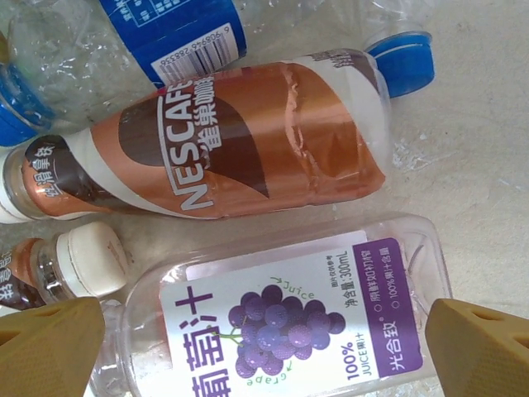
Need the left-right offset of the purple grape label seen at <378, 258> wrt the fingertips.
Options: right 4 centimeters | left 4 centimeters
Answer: right 4 centimeters
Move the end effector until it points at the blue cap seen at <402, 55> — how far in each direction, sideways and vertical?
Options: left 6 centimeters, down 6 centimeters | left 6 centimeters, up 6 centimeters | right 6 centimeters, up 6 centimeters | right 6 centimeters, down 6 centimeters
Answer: right 6 centimeters, up 6 centimeters
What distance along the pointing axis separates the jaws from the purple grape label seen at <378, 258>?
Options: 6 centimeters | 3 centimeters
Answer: 3 centimeters
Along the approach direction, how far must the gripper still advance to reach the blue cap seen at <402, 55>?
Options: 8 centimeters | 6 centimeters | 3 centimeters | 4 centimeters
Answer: 8 centimeters
